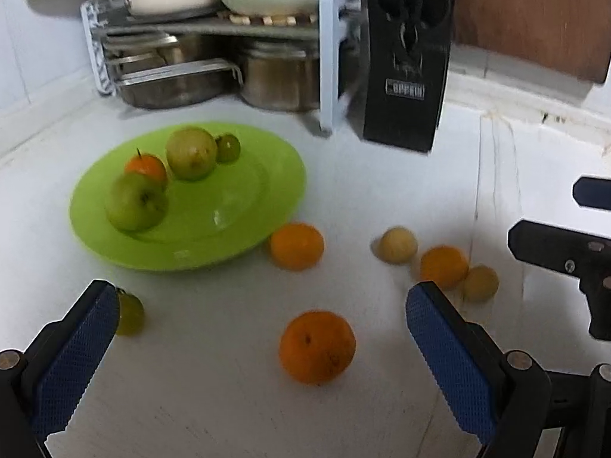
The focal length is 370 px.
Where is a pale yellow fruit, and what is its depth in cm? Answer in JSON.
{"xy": [397, 246], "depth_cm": 24.9}
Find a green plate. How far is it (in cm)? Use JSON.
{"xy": [225, 214], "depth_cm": 31.0}
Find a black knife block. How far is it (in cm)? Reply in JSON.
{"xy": [408, 68], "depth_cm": 34.8}
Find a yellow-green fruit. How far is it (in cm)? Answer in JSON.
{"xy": [129, 305], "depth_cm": 21.6}
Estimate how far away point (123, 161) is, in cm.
37.5
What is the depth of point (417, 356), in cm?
19.5
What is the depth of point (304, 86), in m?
0.453
